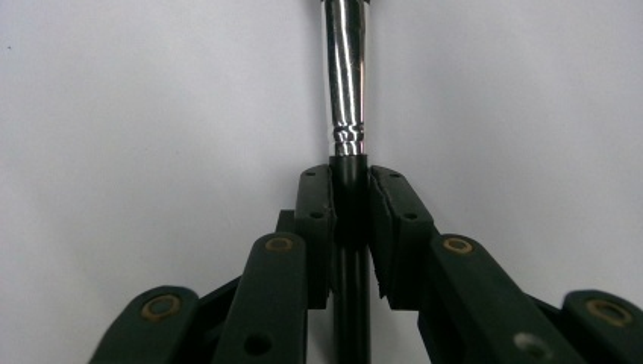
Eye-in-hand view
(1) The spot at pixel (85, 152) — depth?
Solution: 10.6cm
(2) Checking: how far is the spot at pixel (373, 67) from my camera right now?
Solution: 10.7cm
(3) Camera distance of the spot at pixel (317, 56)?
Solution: 10.6cm
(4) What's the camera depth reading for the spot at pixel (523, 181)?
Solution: 11.1cm
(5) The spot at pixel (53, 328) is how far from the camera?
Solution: 10.9cm
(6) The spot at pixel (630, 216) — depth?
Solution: 11.3cm
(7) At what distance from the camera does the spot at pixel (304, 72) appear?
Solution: 10.7cm
